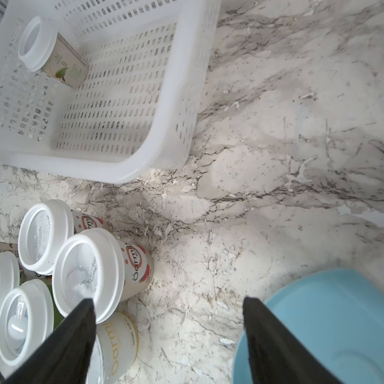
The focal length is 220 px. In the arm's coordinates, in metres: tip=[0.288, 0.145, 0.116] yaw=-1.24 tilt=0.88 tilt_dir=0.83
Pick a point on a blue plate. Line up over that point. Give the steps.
Blue plate: pixel (353, 332)
Going straight down, the gripper lands at: (229, 286)
Offset right in the image ≈ 0.080 m
Offset up in the image ≈ -0.021 m
Image right, in the arm's axes = (cos(yaw), sin(yaw)) = (cos(-1.24), sin(-1.24)) = (0.325, -0.946)
Image up, in the arm's axes = (-sin(yaw), cos(yaw)) = (0.946, 0.325)
Move = offset right × image right + offset up × image up = 0.080 × (0.325, -0.946) + (-0.021) × (0.946, 0.325) = (0.006, -0.083) m
Goal = tip + move = (0.288, 0.145) + (0.006, -0.083) = (0.294, 0.062) m
Length of the move = √(0.006² + (-0.083)²) = 0.083 m
Lined up before the move (within 0.02 m)? 0.083 ≥ 0.02, so no
